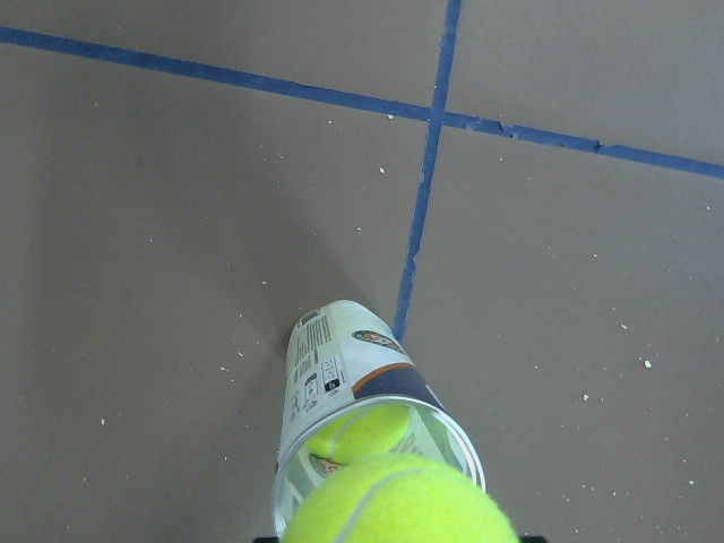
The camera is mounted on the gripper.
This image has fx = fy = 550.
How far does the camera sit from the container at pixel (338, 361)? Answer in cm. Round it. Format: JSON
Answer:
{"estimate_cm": 27}
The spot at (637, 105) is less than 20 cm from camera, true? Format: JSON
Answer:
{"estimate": false}
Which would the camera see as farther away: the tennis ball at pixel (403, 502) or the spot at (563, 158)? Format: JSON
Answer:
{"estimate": "spot at (563, 158)"}
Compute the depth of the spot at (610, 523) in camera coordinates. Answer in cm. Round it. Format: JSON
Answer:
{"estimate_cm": 46}
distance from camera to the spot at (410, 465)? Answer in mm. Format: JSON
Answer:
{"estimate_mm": 156}
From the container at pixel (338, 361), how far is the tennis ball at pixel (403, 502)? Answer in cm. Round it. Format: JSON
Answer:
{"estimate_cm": 14}
